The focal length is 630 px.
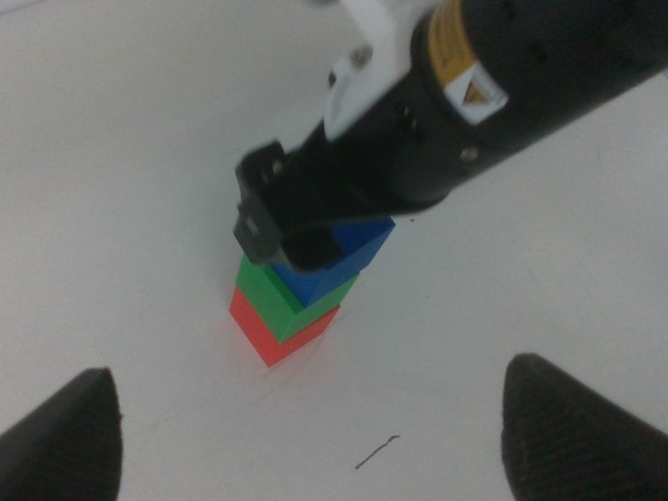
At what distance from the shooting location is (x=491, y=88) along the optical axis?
0.18m

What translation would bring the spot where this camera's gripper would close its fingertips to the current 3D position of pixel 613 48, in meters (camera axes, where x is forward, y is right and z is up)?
(0.045, 0.074, 0.082)

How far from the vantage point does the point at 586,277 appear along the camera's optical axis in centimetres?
54.5

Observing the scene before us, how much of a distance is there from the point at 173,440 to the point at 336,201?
0.786 ft

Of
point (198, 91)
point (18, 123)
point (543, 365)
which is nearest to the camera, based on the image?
point (543, 365)

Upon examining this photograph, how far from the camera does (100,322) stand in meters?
0.44

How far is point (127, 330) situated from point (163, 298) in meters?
0.04

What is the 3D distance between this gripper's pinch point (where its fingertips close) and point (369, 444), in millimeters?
333

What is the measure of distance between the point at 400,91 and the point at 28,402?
329 mm

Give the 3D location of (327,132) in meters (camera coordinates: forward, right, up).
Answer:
(0.243, -0.002, 0.045)

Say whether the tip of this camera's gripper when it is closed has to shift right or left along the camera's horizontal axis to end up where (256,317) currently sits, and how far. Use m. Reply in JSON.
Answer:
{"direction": "left", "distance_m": 0.047}

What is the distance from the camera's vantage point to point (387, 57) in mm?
206

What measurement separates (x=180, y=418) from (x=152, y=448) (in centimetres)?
2.6

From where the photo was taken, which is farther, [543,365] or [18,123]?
[18,123]

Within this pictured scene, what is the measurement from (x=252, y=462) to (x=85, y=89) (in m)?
0.35

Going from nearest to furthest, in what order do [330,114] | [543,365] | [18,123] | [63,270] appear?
[543,365]
[330,114]
[63,270]
[18,123]

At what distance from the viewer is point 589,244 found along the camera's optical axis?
56.4 centimetres

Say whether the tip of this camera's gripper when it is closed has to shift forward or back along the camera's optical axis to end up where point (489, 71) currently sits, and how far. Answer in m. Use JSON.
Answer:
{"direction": "forward", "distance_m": 0.062}

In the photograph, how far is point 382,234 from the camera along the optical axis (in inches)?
12.69

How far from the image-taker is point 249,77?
0.59 m

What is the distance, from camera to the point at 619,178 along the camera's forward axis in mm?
612

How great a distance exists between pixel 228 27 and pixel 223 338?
0.33 meters

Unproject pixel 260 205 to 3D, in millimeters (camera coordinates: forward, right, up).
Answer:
(255, -30, 18)

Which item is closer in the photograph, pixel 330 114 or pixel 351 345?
pixel 330 114

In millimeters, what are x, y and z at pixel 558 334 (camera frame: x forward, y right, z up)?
(511, 177, -66)

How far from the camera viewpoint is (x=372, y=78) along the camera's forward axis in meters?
0.21

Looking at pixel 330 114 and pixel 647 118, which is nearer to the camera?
pixel 330 114
